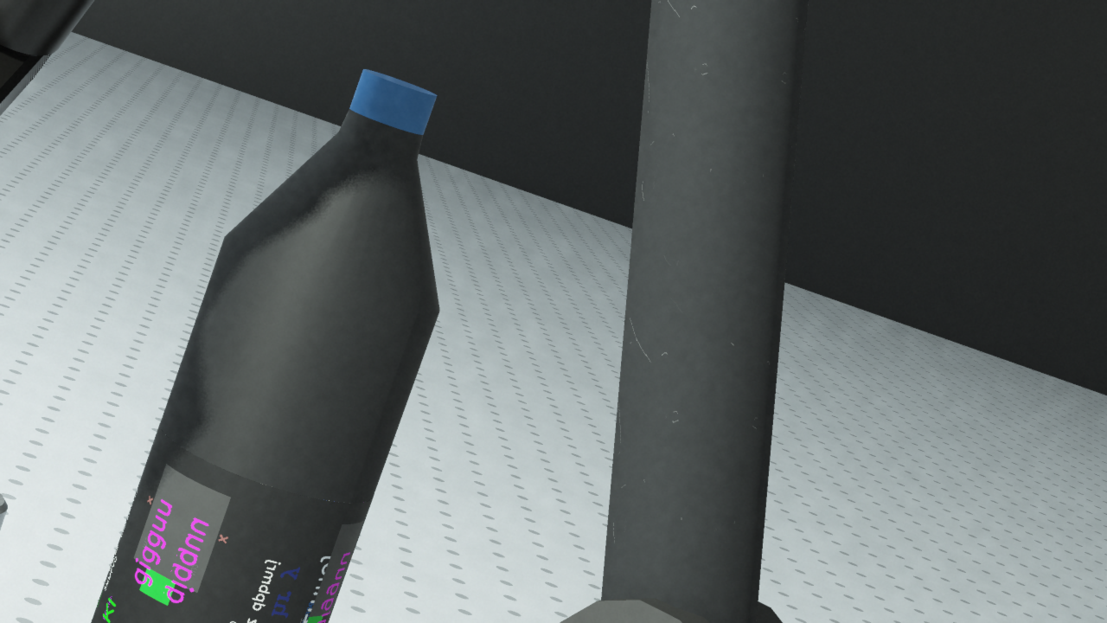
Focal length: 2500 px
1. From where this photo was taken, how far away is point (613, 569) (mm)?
711 millimeters
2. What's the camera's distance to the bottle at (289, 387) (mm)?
932 millimeters
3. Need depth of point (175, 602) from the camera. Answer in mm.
945 millimeters
